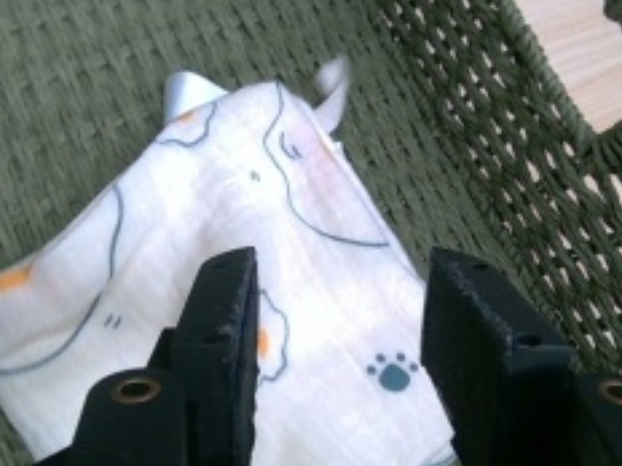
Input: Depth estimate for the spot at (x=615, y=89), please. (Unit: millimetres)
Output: 300
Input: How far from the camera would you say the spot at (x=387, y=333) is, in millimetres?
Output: 209
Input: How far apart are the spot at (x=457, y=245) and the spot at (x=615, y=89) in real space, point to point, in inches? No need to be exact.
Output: 5
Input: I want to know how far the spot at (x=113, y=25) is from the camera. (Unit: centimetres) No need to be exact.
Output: 24
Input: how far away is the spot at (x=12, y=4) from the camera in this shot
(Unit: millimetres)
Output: 227
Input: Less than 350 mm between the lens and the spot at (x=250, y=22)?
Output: yes
